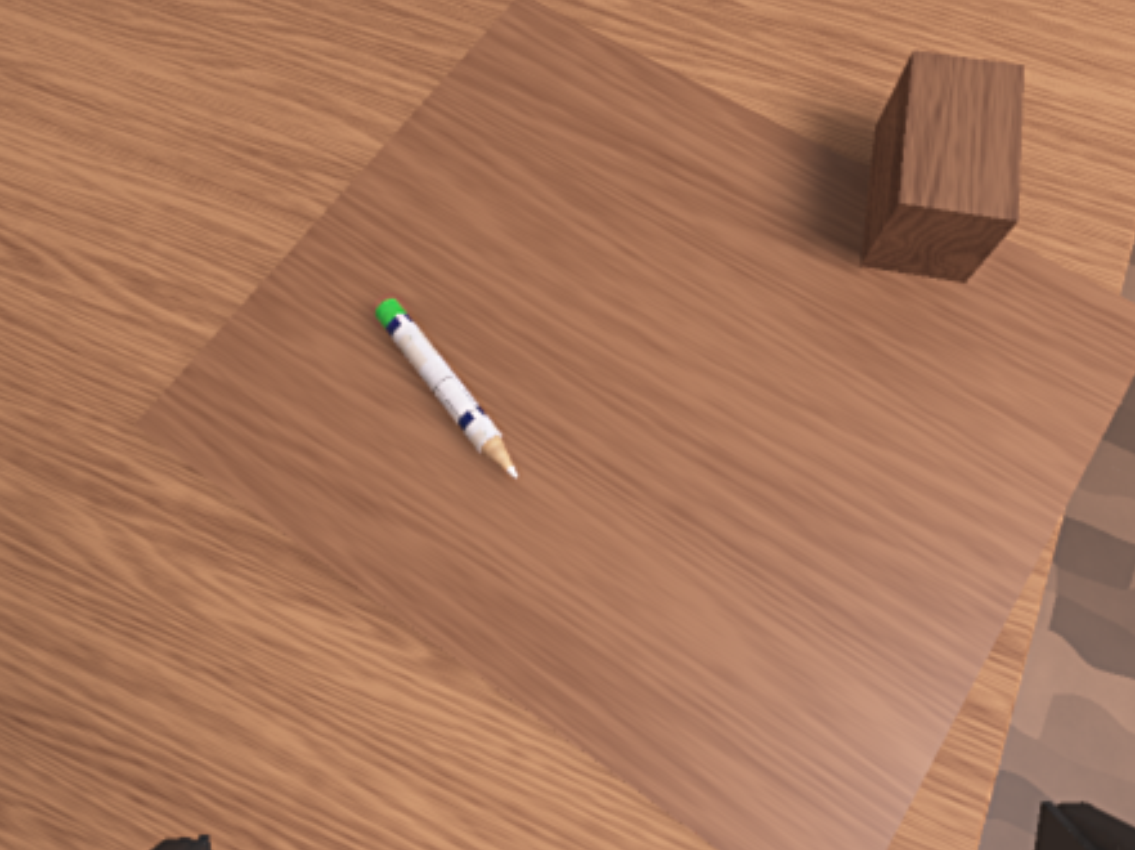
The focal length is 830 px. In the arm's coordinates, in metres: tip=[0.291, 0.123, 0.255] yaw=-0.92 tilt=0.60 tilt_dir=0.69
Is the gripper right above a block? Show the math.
Block: pixel (945, 166)
Where the gripper would land if it went straight down: (581, 780)
Error right in the picture ≈ 0.175 m
Error up in the picture ≈ 0.249 m
Picture right, in the arm's axes = (cos(yaw), sin(yaw)) = (cos(-0.92), sin(-0.92)) = (0.606, -0.796)
Picture up, in the arm's axes = (-sin(yaw), cos(yaw)) = (0.796, 0.606)
Move = error right * picture right + error up * picture up = 0.175 * (0.606, -0.796) + 0.249 * (0.796, 0.606) = (0.304, 0.012) m
New position = tip + move = (0.291, 0.123) + (0.304, 0.012) = (0.595, 0.135) m
Length of the move = sqrt(0.304^2 + 0.012^2) = 0.304 m
Lined up (within 0.02 m)? 0.304 >= 0.02, so no
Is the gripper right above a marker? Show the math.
Marker: pixel (443, 382)
Where the gripper would land if it went straight down: (581, 780)
Error right in the picture ≈ -0.054 m
Error up in the picture ≈ 0.174 m
Picture right, in the arm's axes = (cos(yaw), sin(yaw)) = (cos(-0.92), sin(-0.92)) = (0.606, -0.796)
Picture up, in the arm's axes = (-sin(yaw), cos(yaw)) = (0.796, 0.606)
Move = error right * picture right + error up * picture up = -0.054 * (0.606, -0.796) + 0.174 * (0.796, 0.606) = (0.106, 0.148) m
New position = tip + move = (0.291, 0.123) + (0.106, 0.148) = (0.397, 0.271) m
Length of the move = sqrt(0.106^2 + 0.148^2) = 0.182 m
Lined up (within 0.02 m)? 0.182 >= 0.02, so no
